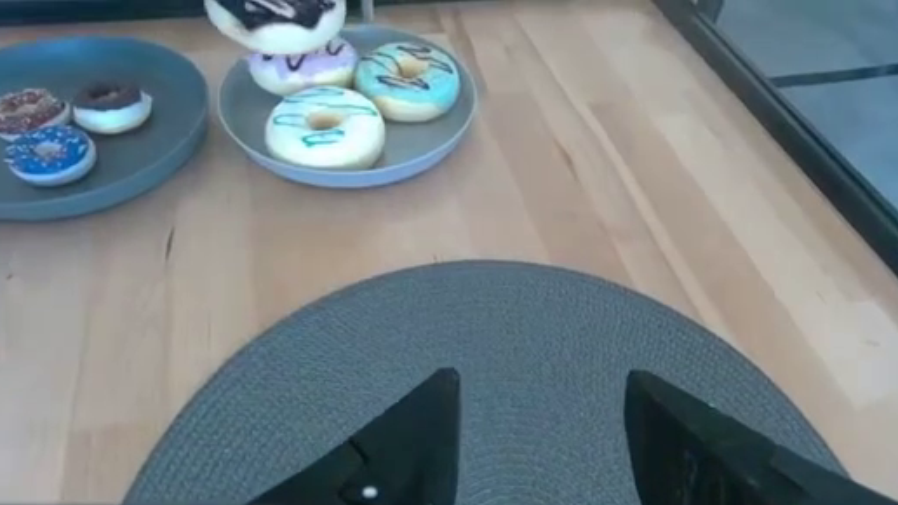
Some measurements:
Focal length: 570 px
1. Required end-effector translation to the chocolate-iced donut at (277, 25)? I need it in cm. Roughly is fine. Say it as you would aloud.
Left fifteen centimetres, then up ten centimetres, then forward thirty centimetres
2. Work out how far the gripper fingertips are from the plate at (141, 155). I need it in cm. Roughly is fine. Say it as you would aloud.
Forty centimetres
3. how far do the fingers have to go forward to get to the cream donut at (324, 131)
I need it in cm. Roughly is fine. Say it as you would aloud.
Thirty-one centimetres
